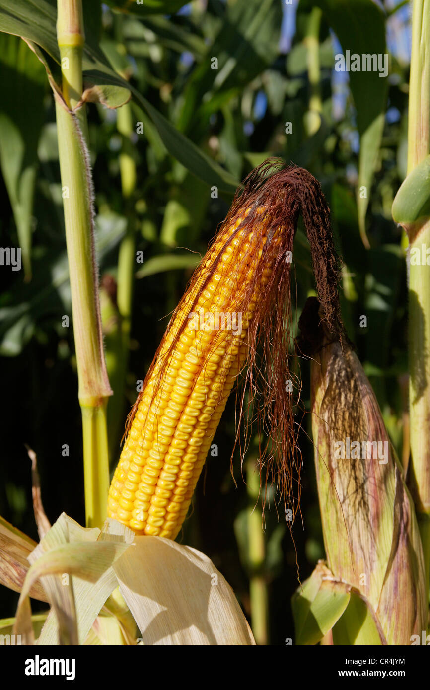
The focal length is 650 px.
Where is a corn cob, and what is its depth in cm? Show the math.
Pixel: (213, 357)
Edge pixels: (139, 531), (293, 167)
Size in the image = sqrt((293 - 139)**2 + (531 - 167)**2) = 395 px
Actual size ~ 19.7 cm
Depth = focal length * actual size / size in the image = 650 * 19.7 / 395 = 32.4 cm
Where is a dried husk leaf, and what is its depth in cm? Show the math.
Pixel: (179, 595)
Edge pixels: (122, 555), (253, 644)
Size in the image = sqrt((253 - 122)**2 + (644 - 555)**2) = 158 px
Actual size ~ 7.9 cm
Depth = focal length * actual size / size in the image = 650 * 7.9 / 158 = 32.5 cm
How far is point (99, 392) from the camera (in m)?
0.34
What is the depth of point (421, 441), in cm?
35.8
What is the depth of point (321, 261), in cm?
32.5
